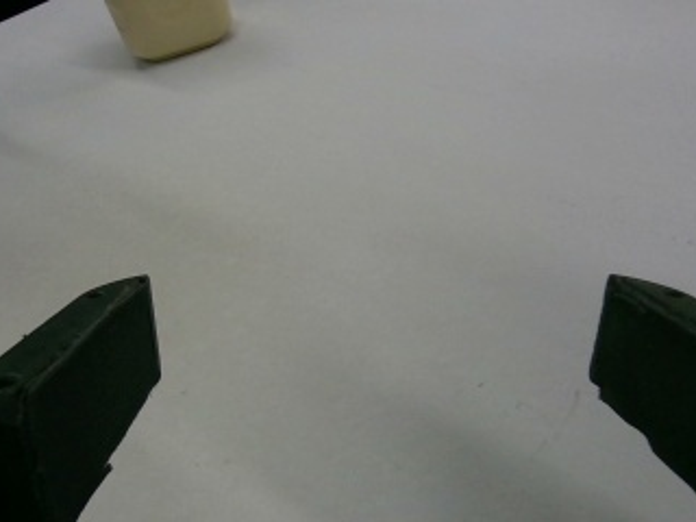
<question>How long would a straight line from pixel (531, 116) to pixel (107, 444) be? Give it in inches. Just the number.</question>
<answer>9.2</answer>
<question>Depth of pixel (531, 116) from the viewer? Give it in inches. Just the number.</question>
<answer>9.4</answer>
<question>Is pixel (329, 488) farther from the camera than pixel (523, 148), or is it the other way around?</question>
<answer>pixel (523, 148)</answer>
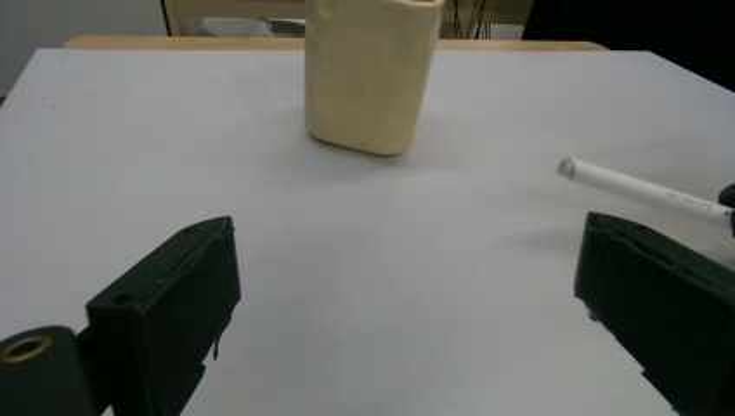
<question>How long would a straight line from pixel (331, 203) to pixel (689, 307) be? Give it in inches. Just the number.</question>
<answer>7.9</answer>
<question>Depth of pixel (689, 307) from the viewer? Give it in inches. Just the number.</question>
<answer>2.5</answer>
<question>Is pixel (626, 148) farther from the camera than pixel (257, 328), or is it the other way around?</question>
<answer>pixel (626, 148)</answer>
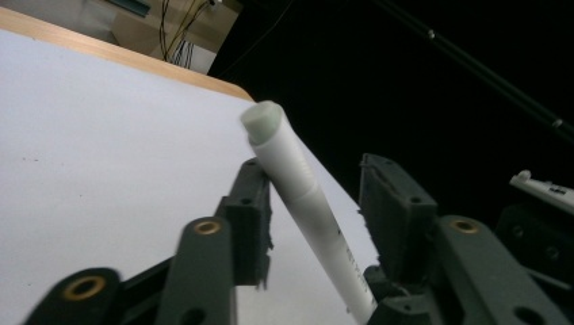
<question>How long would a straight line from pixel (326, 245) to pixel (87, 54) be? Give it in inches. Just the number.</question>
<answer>14.7</answer>
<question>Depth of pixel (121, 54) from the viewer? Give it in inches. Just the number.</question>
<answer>16.8</answer>
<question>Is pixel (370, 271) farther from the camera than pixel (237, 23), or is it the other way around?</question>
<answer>pixel (237, 23)</answer>
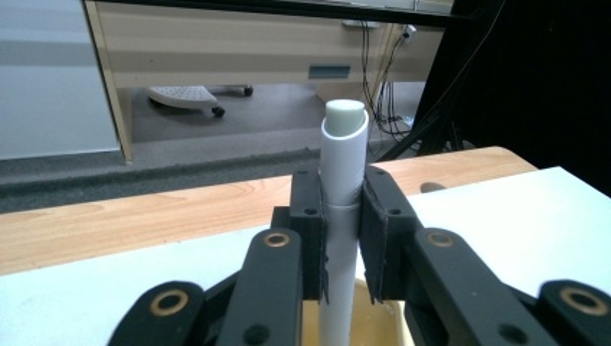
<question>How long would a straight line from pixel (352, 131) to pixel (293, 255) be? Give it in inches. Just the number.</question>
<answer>1.6</answer>
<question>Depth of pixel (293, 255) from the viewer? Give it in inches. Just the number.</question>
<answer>2.6</answer>
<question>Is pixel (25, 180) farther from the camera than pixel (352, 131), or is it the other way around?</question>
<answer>pixel (25, 180)</answer>
